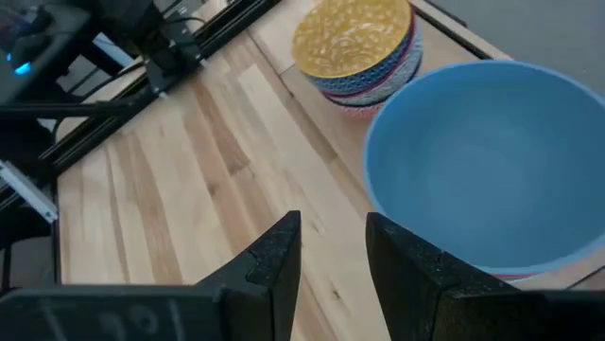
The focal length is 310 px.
The left-right offset of the blue bowl located at (x=482, y=166) with respect to the end effector is 5 inches right.
The fingertips would draw even with the blue bowl located at (x=482, y=166) after a forward move of 5 inches.
